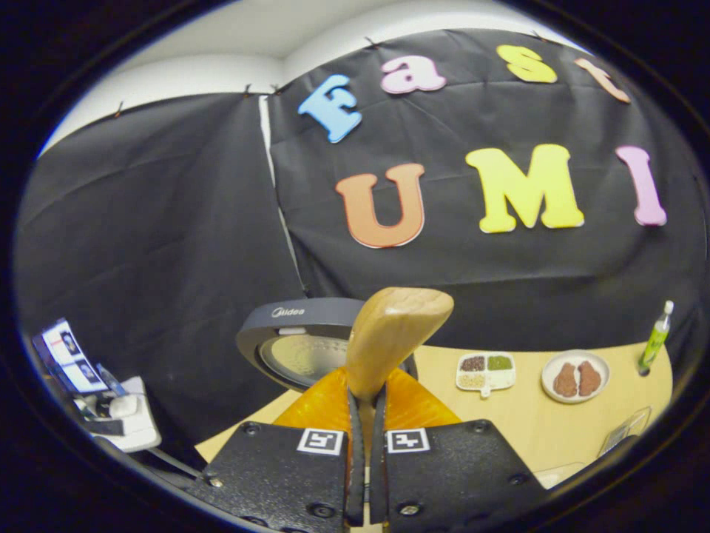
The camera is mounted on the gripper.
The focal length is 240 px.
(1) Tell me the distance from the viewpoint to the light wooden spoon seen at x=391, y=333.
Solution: 8.4 cm from the camera.
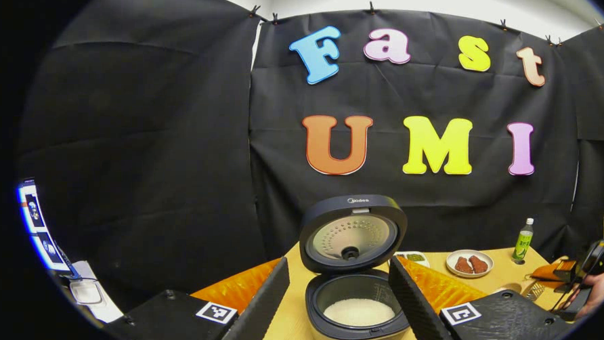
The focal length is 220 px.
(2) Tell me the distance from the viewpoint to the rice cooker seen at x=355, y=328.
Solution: 26.8 cm from the camera.
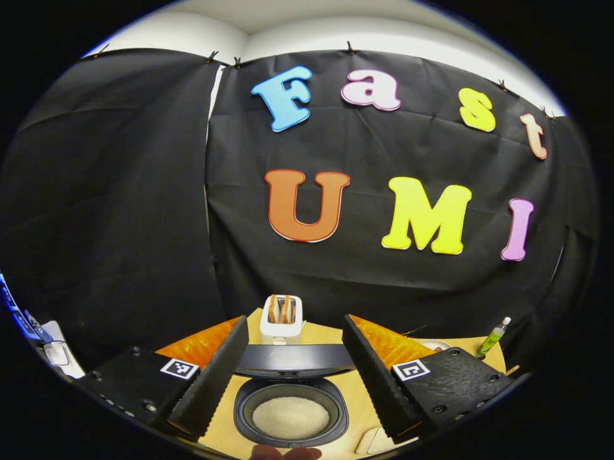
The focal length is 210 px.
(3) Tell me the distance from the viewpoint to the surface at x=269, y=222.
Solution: 76.8 cm from the camera.
